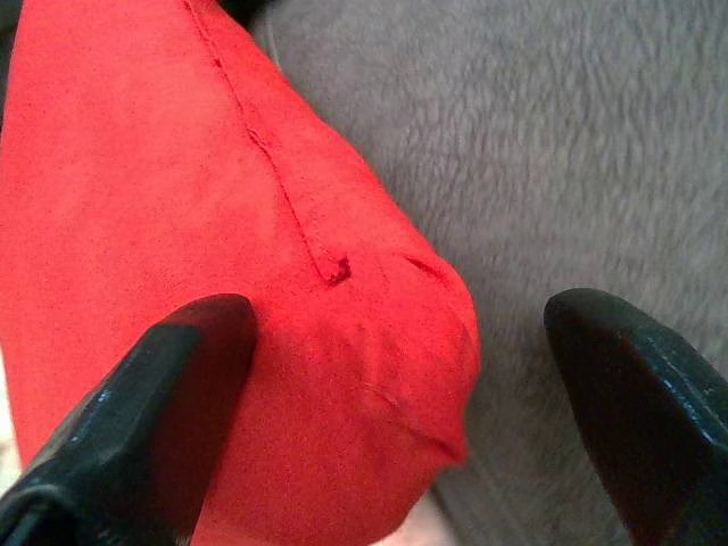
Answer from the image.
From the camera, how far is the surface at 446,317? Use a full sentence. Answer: The surface at 446,317 lies at roughly 0.09 m from the camera.
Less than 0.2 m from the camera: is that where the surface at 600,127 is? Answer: yes
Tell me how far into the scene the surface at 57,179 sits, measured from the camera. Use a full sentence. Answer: The depth at the surface at 57,179 is 0.17 m.
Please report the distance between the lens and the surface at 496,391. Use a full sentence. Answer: The surface at 496,391 lies at roughly 0.11 m from the camera.
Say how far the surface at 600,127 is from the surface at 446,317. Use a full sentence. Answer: Between the surface at 600,127 and the surface at 446,317, the distance is 0.06 m.
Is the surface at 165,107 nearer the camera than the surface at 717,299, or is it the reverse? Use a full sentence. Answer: Looking at the surface at 165,107 and the surface at 717,299, what sits nearer the lens is the surface at 717,299.
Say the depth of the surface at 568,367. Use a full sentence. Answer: The depth of the surface at 568,367 is 0.09 m.
